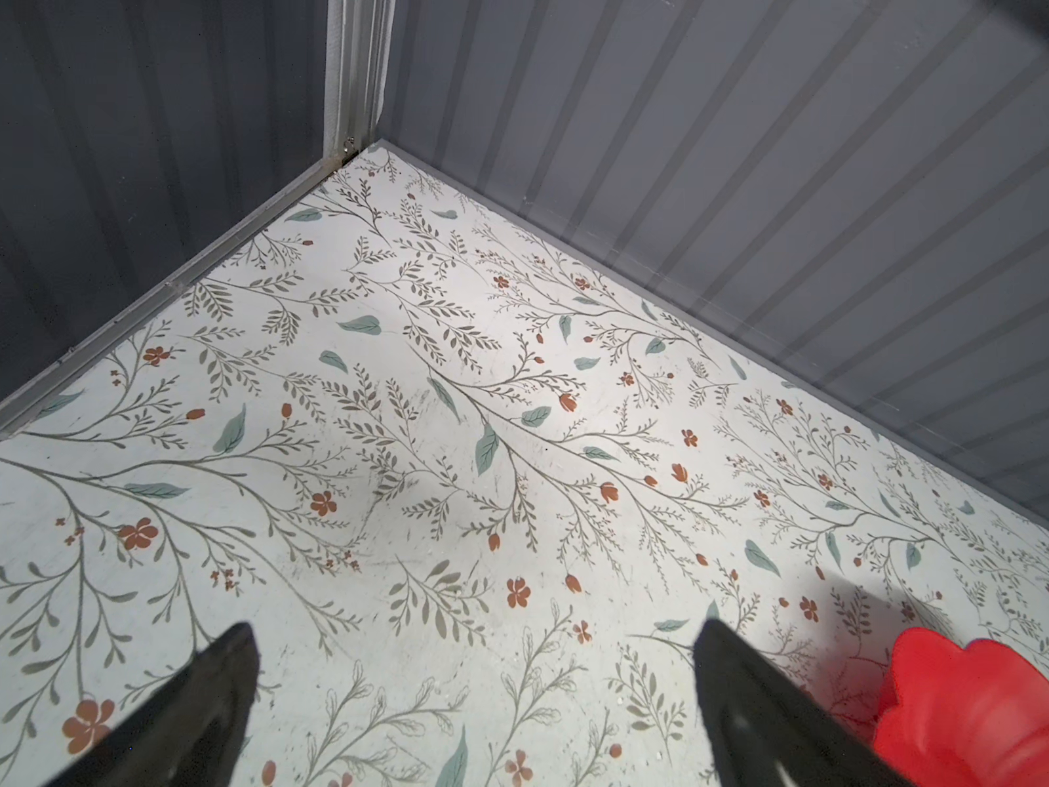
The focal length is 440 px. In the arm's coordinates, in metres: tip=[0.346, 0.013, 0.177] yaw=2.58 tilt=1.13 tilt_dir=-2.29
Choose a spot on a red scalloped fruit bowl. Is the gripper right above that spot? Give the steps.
Red scalloped fruit bowl: at (979, 725)
Going straight down, the gripper lands at: (371, 704)
Offset right in the picture ≈ 0.411 m
Offset up in the picture ≈ -0.011 m
Picture right, in the arm's axes = (cos(yaw), sin(yaw)) = (cos(2.58), sin(2.58)) = (-0.846, 0.533)
Picture up, in the arm's axes = (-sin(yaw), cos(yaw)) = (-0.533, -0.846)
Move = offset right * picture right + offset up * picture up = 0.411 * (-0.846, 0.533) + (-0.011) * (-0.533, -0.846) = (-0.342, 0.228) m
Goal = tip + move = (0.346, 0.013) + (-0.342, 0.228) = (0.004, 0.241) m
Distance to move = sqrt((-0.342)^2 + 0.228^2) = 0.411 m
Lined up (within 0.02 m)? 0.411 >= 0.02, so no
